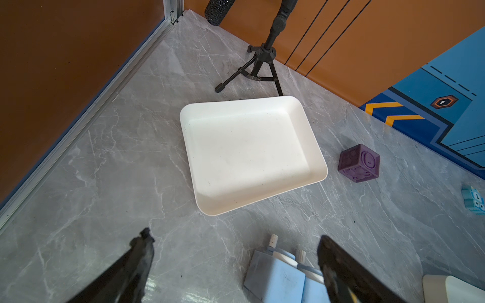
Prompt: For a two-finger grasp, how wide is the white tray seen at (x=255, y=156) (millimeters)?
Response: It measures about 193 millimeters.

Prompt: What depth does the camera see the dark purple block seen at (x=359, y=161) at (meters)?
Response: I'd estimate 0.369 meters.

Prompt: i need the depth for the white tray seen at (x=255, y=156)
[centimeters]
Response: 35.7 centimeters, roughly.

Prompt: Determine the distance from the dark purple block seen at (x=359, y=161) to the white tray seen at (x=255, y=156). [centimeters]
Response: roughly 23.0 centimeters

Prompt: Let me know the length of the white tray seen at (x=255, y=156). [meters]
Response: around 0.271 meters

